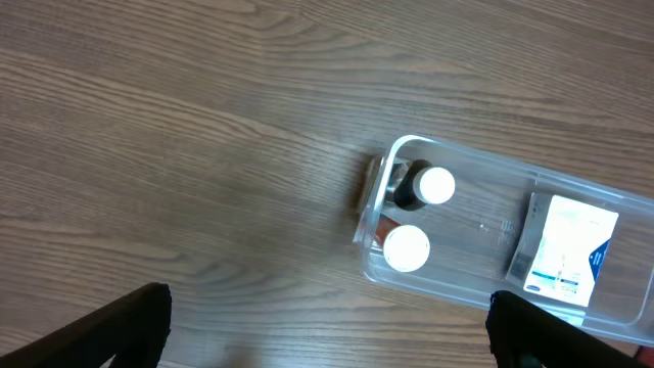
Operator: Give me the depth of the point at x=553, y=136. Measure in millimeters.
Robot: 398 mm
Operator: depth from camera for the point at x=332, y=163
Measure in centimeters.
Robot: 37.3 cm
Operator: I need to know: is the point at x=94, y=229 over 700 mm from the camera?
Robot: no
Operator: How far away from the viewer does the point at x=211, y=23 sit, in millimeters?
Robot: 356 mm
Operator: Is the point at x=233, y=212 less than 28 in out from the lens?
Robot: yes
